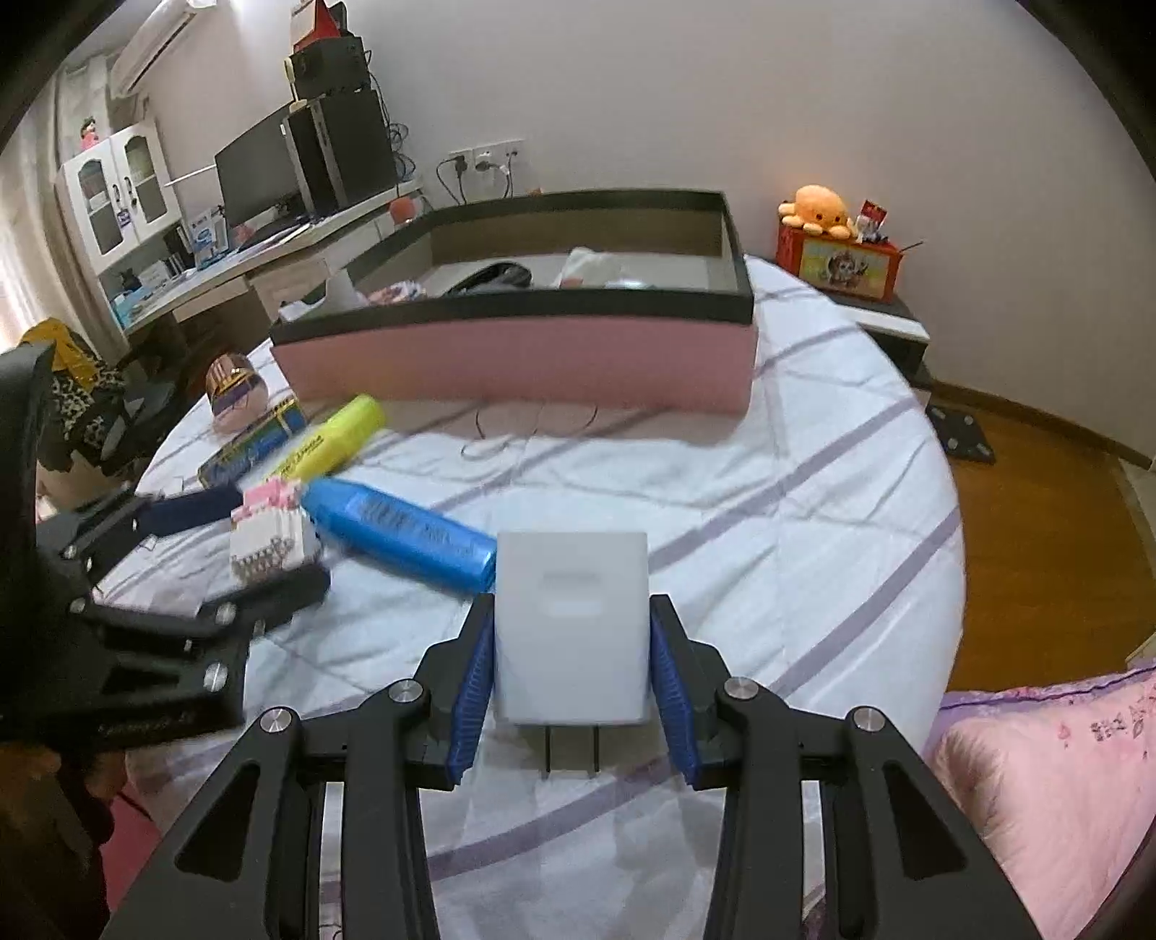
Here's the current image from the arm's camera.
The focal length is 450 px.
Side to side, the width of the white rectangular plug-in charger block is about 3.6 centimetres.
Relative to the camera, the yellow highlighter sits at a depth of 20.1 centimetres.
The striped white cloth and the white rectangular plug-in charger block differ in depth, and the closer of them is the white rectangular plug-in charger block.
